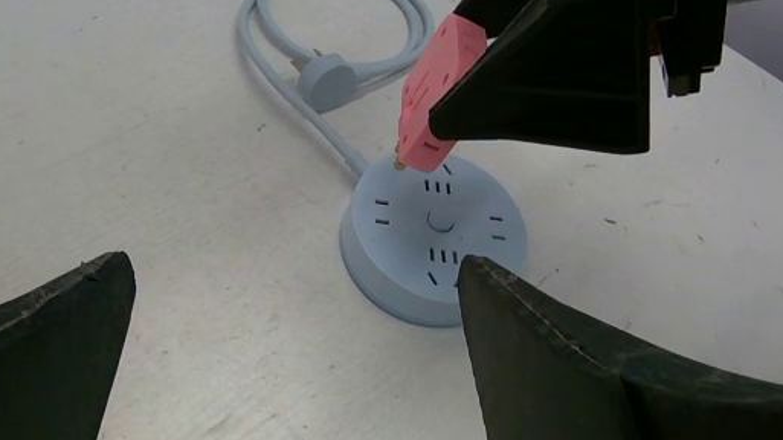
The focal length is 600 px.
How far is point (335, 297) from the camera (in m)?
0.324
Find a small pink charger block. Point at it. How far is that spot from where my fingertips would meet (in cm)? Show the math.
Where the fingertips would meet: pixel (293, 268), depth ≈ 14.9 cm
Small pink charger block: pixel (457, 46), depth ≈ 25.3 cm
Forward = object depth - fingertip depth = 25.3 - 14.9 = 10.4 cm
Right of the fingertips ≈ 6.5 cm
Down from the fingertips ≈ -8.2 cm
Total distance = √(forward² + right² + down²) = √(10.4² + 6.5² + (-8.2)²) = 14.8 cm
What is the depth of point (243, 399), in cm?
28.5
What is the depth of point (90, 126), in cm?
36.1
